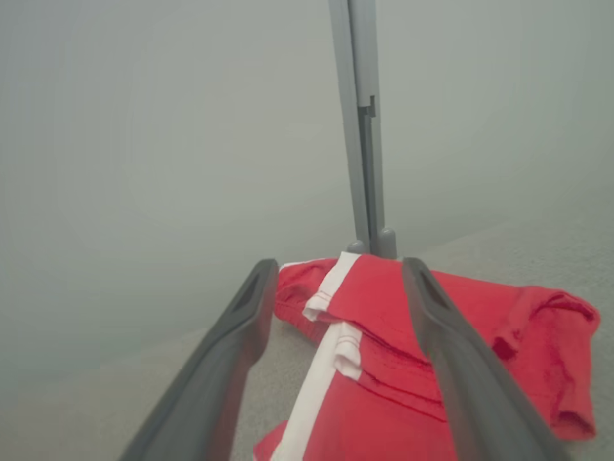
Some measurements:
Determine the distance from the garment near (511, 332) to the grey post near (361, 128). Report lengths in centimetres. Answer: 44.6 centimetres
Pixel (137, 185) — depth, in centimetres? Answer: 46.8 centimetres
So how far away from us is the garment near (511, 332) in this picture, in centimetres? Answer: 17.4 centimetres
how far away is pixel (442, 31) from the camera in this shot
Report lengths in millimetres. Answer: 499 millimetres
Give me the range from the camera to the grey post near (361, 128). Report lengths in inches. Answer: 21.6 inches
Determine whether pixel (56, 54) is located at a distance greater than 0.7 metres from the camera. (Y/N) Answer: N
